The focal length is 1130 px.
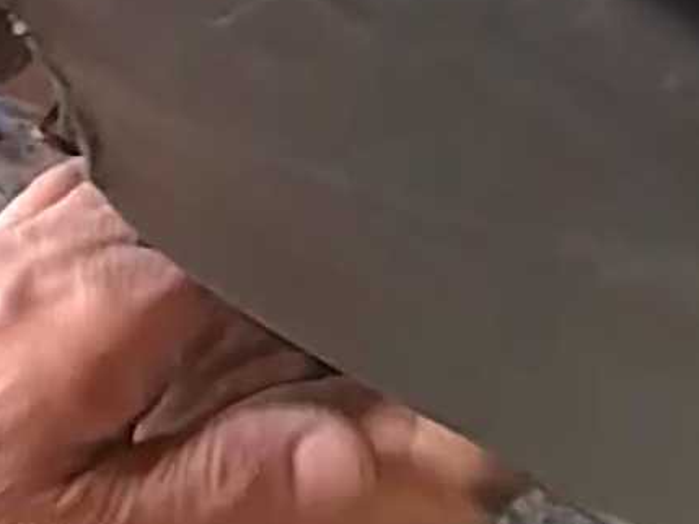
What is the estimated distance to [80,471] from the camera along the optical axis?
20.1 centimetres

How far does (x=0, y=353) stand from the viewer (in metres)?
0.20

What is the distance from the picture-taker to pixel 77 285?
0.702 ft

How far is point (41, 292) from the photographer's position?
8.36 inches

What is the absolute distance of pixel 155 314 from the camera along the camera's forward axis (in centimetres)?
21.4

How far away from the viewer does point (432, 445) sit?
0.785 ft
